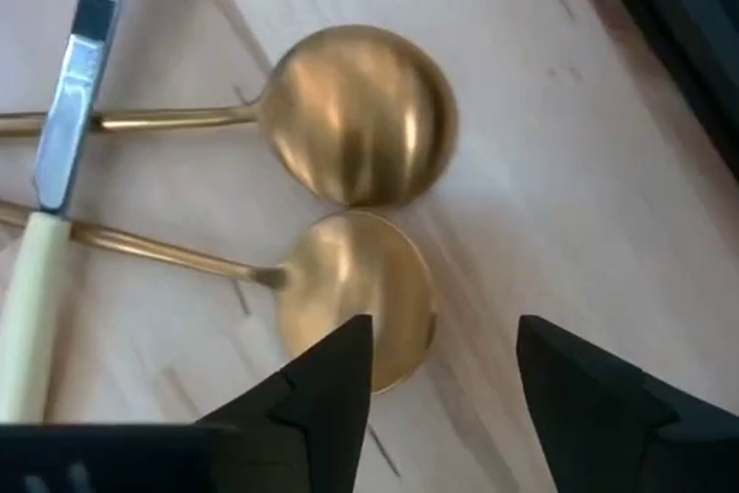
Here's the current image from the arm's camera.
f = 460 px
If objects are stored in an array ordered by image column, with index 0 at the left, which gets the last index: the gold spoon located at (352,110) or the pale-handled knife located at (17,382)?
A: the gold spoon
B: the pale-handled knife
A
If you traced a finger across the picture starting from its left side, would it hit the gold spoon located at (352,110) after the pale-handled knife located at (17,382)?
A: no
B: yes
B
